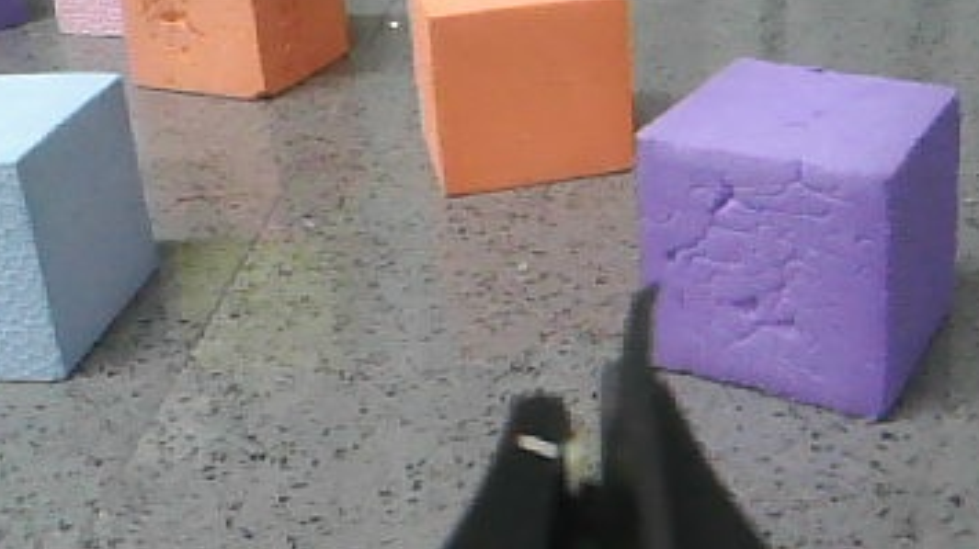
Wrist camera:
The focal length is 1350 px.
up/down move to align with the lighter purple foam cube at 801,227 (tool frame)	Down by 2 inches.
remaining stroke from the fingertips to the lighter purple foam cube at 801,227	7 inches.
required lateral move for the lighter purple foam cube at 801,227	Right.
